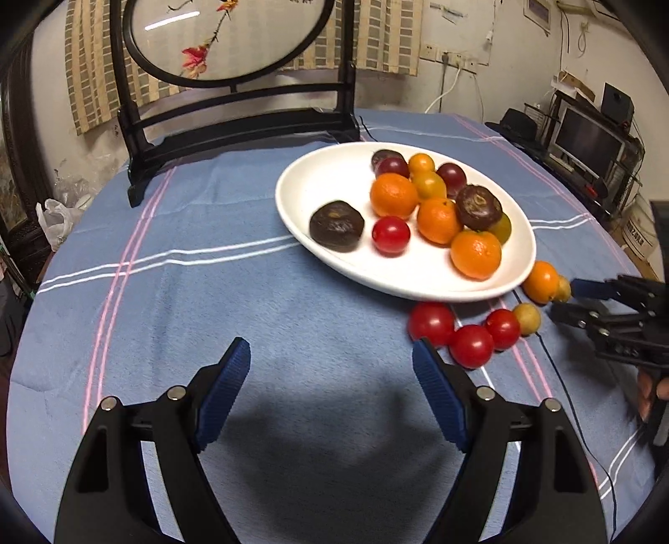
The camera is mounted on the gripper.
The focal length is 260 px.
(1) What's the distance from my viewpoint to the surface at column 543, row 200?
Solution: Maybe 30.7 cm.
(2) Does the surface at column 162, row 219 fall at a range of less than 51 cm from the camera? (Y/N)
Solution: Y
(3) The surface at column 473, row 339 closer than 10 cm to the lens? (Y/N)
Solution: N
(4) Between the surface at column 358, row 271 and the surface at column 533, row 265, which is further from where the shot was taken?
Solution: the surface at column 533, row 265
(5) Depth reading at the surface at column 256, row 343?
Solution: 15.9 cm or so.
